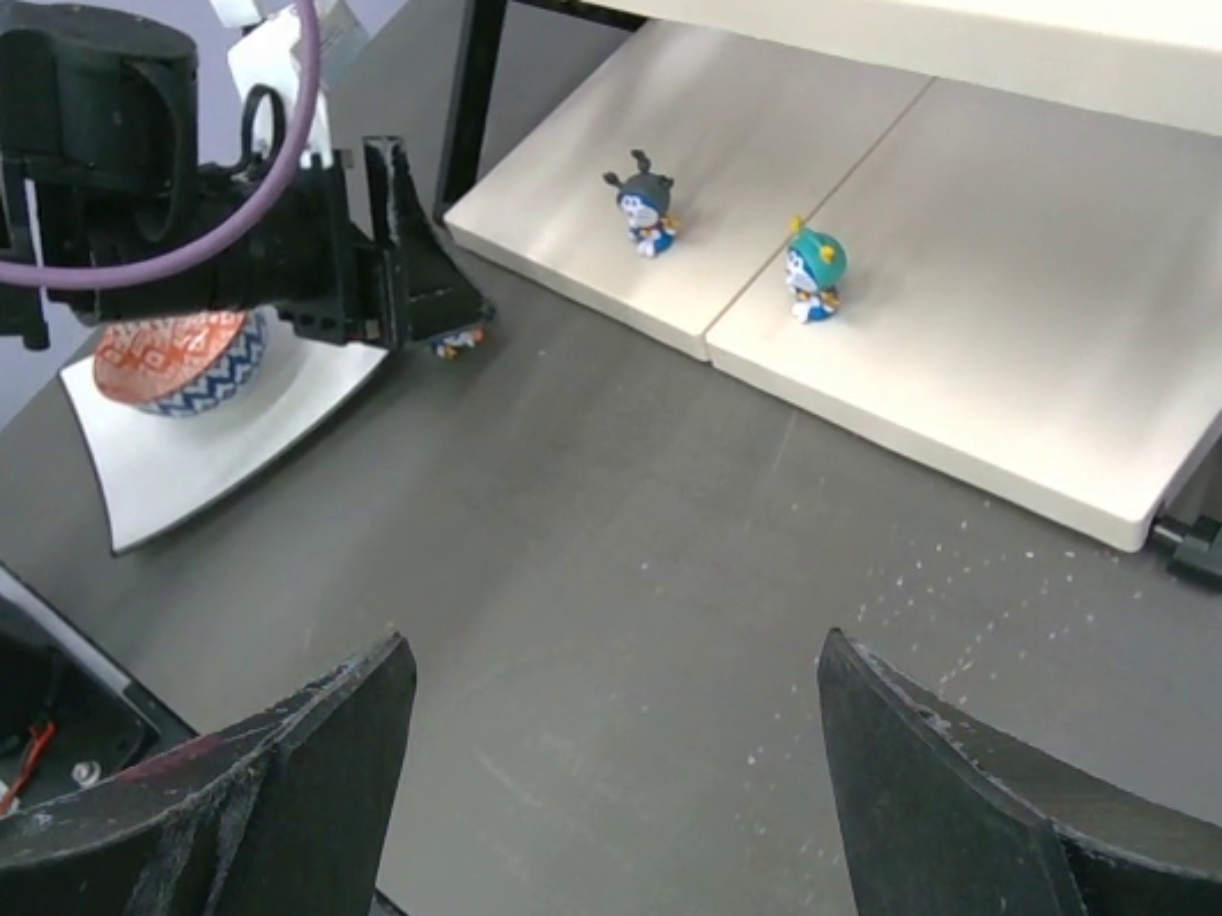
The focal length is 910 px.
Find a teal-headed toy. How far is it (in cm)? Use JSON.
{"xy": [813, 254], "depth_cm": 42.2}
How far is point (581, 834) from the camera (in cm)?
39.0
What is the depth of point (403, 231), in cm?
44.9
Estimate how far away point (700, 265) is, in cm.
50.1
